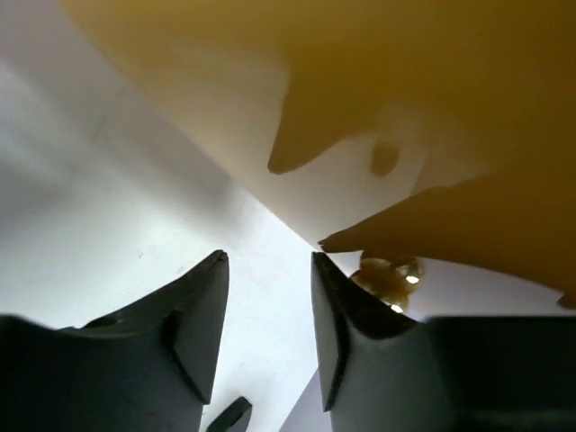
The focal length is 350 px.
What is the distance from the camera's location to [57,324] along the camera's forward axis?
19.0 centimetres

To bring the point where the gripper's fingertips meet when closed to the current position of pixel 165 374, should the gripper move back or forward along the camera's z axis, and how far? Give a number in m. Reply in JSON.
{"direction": "back", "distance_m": 0.078}

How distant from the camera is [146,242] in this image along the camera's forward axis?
0.708 ft

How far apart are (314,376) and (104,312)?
677 millimetres

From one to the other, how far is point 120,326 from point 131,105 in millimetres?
132

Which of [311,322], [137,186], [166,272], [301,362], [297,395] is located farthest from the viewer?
[297,395]

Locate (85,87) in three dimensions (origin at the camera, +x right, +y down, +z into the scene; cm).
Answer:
(-8.4, -5.6, 15.0)

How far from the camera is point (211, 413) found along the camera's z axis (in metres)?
0.41

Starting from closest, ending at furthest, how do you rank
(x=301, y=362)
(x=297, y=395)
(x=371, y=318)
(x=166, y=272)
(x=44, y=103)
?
1. (x=371, y=318)
2. (x=44, y=103)
3. (x=166, y=272)
4. (x=301, y=362)
5. (x=297, y=395)

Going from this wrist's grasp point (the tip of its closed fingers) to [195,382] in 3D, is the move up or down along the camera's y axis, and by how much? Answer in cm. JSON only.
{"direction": "down", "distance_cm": 2.7}

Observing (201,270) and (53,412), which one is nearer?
(53,412)

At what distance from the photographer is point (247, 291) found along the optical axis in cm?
35.0

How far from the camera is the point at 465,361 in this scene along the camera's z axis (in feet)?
0.10

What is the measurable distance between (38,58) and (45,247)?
85mm

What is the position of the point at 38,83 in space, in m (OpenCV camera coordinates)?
(-0.094, -0.053, 0.136)

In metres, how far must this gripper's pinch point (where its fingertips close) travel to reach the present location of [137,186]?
0.09

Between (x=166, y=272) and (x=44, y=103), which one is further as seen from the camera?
(x=166, y=272)

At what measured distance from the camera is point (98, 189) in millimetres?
175

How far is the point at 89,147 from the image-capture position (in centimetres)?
16.3

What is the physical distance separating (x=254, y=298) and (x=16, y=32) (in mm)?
294

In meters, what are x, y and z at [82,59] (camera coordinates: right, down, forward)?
(-0.082, -0.066, 0.144)

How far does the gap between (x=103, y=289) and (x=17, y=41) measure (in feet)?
0.43

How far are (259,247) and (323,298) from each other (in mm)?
233

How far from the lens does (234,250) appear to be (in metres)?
0.30

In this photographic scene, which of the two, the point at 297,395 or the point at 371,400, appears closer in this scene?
the point at 371,400

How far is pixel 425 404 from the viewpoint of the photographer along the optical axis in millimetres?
38

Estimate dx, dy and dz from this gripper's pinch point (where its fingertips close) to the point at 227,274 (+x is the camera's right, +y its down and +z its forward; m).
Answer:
(-0.018, 0.007, 0.002)
